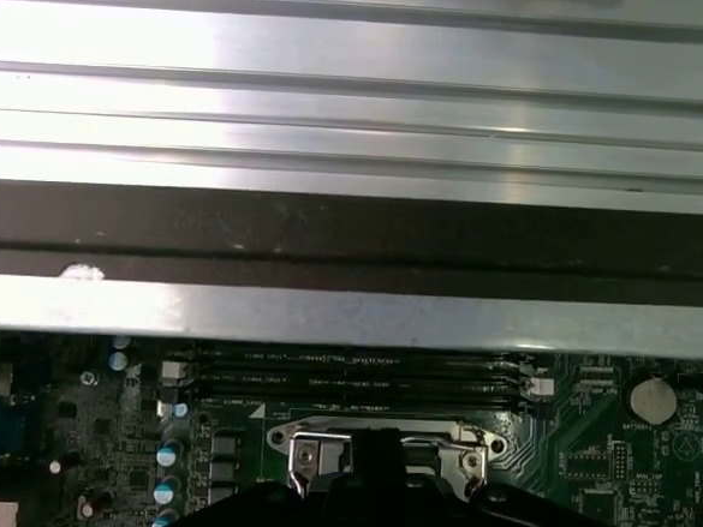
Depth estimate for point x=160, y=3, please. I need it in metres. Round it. 0.24 metres
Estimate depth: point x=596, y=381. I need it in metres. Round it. 0.21 metres
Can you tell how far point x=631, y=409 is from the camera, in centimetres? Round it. 21 centimetres
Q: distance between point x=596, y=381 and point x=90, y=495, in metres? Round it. 0.22 metres
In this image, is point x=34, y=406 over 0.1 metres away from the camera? yes
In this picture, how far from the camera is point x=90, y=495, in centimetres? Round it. 19 centimetres
